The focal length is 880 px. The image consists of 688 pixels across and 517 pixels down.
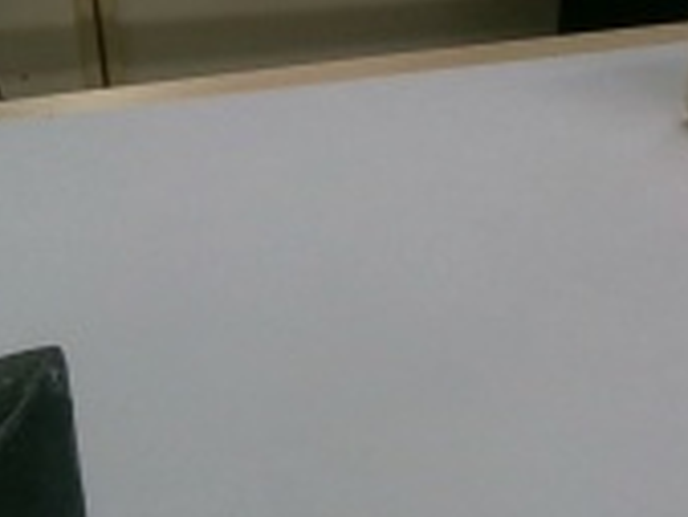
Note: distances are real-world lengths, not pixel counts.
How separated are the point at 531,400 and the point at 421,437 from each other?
37 mm

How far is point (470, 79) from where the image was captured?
0.508 meters

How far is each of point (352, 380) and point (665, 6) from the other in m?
1.278

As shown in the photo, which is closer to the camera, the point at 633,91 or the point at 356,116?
the point at 356,116

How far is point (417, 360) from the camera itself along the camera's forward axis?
0.267 metres

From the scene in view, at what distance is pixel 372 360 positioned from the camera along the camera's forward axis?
0.266m

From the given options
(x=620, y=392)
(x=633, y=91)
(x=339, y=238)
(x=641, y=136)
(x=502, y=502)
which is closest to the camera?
(x=502, y=502)

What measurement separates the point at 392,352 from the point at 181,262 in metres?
0.090

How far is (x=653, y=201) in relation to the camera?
1.215 feet

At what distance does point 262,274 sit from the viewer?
0.309 meters

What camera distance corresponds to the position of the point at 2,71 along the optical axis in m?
1.466

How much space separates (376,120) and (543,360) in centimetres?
20.9

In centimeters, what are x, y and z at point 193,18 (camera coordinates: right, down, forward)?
(-25.9, -41.7, 158.9)

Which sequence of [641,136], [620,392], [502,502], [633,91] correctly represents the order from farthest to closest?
[633,91], [641,136], [620,392], [502,502]

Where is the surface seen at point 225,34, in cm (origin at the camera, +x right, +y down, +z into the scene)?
(-20.8, -39.9, 162.8)

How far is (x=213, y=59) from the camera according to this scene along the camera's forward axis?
1.641 meters

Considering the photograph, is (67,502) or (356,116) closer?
(67,502)

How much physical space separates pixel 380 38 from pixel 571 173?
144.2cm

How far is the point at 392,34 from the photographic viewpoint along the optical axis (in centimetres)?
178.7

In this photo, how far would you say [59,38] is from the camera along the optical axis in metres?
1.486

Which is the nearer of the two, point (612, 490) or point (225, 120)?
point (612, 490)

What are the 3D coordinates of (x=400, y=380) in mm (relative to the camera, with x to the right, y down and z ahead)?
(17, 36, 257)

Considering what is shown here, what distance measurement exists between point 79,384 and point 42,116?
0.219 metres
